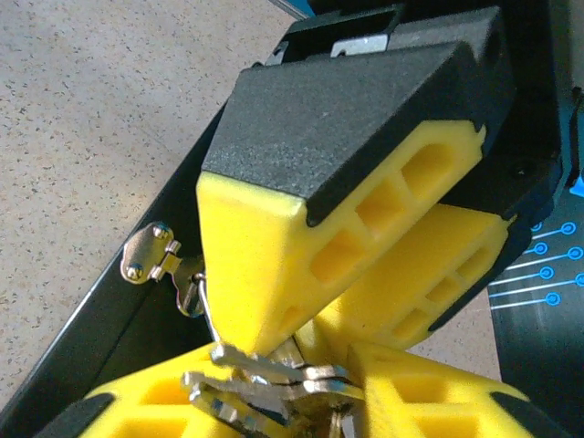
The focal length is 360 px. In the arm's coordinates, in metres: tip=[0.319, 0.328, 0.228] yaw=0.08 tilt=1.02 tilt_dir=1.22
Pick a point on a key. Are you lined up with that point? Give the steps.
Key: at (275, 376)
Spot straight below the gripper: (298, 355)
Error right in the image ≈ -0.016 m
Error up in the image ≈ -0.005 m
Image right, in the arm's axes = (cos(yaw), sin(yaw)) = (cos(0.08), sin(0.08)) = (0.997, 0.080)
Image up, in the arm's axes = (-sin(yaw), cos(yaw)) = (-0.080, 0.997)
Move = error right · image right + error up · image up = -0.016 · (0.997, 0.080) + (-0.005) · (-0.080, 0.997) = (-0.016, -0.006) m
New position = tip + move = (0.319, 0.328) + (-0.016, -0.006) = (0.303, 0.322) m
Distance to move = √((-0.016)² + (-0.006)²) = 0.017 m
Lined up (within 0.02 m)? 0.017 < 0.02, so yes
